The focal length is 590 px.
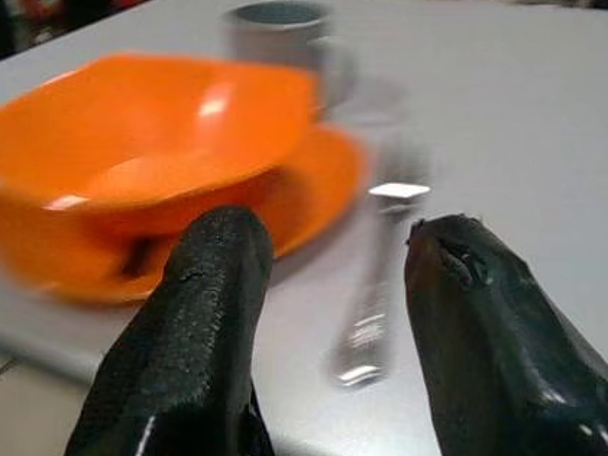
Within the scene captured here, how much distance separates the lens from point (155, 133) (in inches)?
15.45

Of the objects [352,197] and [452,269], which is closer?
[452,269]

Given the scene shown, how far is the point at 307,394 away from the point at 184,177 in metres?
0.176

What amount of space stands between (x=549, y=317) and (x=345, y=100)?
0.465 meters

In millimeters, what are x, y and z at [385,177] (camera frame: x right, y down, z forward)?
(55, -35, 397)

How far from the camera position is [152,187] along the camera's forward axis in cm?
37.1

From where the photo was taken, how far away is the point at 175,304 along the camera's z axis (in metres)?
0.068

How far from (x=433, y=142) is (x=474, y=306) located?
38.8 centimetres

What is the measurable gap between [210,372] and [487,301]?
0.033 meters

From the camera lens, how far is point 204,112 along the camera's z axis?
15.46 inches

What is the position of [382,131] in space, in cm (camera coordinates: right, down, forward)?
(6.2, -7.7, 46.2)

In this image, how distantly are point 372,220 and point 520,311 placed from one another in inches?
11.29

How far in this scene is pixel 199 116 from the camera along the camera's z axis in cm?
39.3

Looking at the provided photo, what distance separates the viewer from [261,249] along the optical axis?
0.295 ft

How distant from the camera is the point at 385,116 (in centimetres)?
48.4

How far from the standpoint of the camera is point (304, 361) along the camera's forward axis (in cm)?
27.4

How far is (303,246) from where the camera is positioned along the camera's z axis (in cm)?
33.6

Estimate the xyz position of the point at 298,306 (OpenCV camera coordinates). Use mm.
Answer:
(-3, 39, 302)
